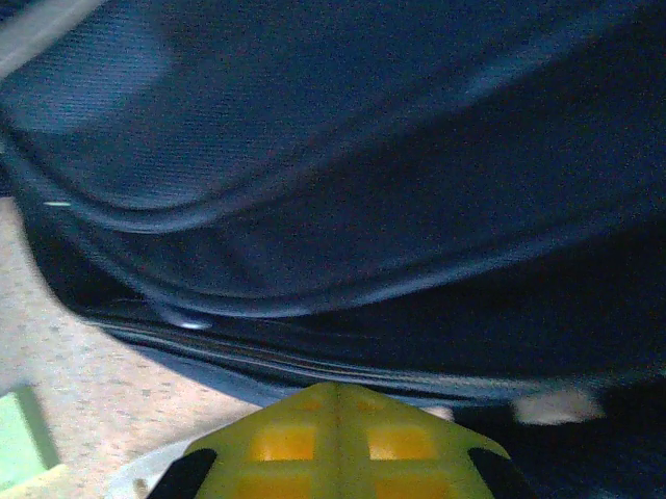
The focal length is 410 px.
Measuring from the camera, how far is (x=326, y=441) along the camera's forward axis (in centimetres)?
6.5

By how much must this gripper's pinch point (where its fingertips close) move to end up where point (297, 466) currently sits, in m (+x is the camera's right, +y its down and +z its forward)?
(-0.007, -0.004, -0.034)

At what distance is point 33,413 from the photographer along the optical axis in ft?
0.792

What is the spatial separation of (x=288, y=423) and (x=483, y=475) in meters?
0.033

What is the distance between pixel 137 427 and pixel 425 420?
20.1cm

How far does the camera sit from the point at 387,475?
58mm

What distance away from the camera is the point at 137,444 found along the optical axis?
0.718 feet

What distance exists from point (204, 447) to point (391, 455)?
0.032 metres

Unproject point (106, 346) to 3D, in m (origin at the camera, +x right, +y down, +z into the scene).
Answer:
(-0.125, 0.051, 0.222)

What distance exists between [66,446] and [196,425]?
0.100m

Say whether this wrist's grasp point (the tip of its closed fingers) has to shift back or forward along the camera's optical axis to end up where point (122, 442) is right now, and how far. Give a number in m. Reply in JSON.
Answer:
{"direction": "forward", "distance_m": 0.130}

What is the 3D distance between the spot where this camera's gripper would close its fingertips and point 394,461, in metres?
0.035

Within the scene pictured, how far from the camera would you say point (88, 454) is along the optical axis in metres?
0.232

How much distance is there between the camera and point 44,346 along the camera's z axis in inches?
9.44

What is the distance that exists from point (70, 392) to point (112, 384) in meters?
0.035

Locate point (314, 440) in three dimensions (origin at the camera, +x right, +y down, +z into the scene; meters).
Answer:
(-0.003, 0.031, 0.068)

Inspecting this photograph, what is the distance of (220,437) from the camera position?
67 millimetres

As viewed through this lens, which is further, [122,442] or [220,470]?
[122,442]

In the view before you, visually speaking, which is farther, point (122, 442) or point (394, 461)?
point (122, 442)

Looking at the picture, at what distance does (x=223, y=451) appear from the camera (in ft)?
0.205

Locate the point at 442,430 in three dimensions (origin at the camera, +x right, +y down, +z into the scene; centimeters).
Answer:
(1.8, 3.0, 6.8)

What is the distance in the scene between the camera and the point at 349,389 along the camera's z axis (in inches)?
3.38

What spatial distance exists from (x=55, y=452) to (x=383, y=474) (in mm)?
267
